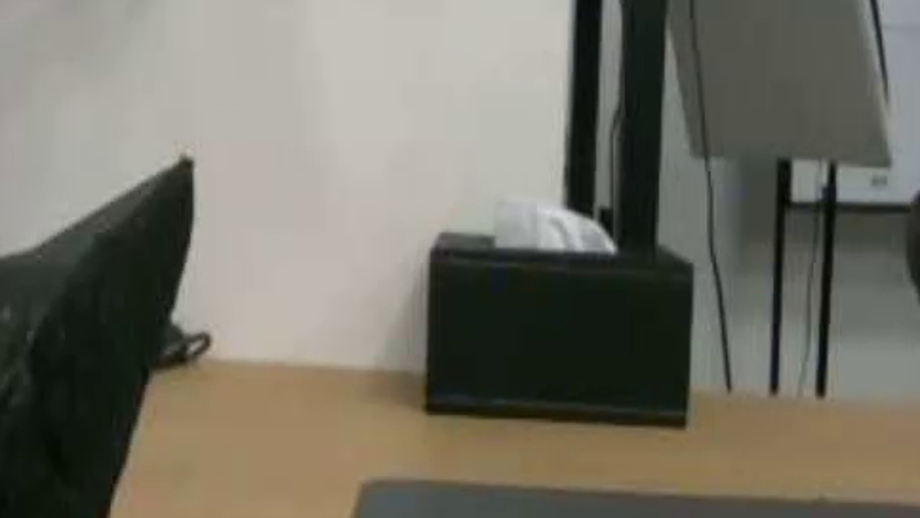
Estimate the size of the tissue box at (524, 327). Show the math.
Real size ≈ 19.7 cm
Edge pixels: (430, 323), (690, 336)
Size in the image = √((690 - 430)² + (336 - 323)²) = 260 px
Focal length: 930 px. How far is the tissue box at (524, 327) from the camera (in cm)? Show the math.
Distance from the camera = focal length × real size / size in the image = 930 × 19.7 / 260 = 70.5 cm
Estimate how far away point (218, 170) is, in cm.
82.8
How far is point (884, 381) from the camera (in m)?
3.038
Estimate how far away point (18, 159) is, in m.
0.827
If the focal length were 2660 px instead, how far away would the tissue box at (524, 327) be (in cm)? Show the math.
Distance from the camera = focal length × real size / size in the image = 2660 × 19.7 / 260 = 201.5 cm
